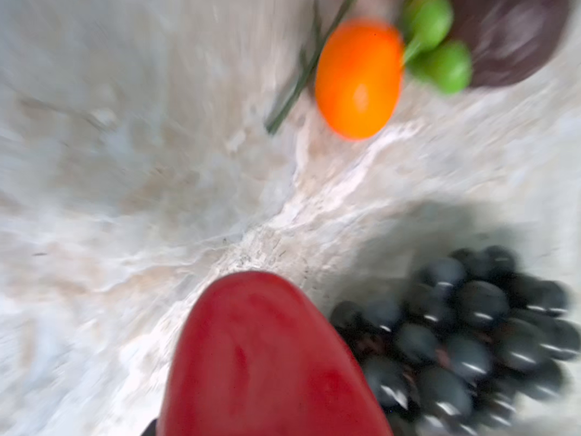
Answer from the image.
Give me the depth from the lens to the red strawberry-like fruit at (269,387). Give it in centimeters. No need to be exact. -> 7 cm.
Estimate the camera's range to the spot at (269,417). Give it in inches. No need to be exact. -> Its depth is about 3 in.
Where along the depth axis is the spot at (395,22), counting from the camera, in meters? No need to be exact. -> Its depth is about 0.18 m.
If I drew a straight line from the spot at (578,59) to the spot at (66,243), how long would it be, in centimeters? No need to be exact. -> 29 cm or so.
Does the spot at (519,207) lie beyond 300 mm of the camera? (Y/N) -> N.
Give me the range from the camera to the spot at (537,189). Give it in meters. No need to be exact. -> Roughly 0.22 m from the viewpoint.
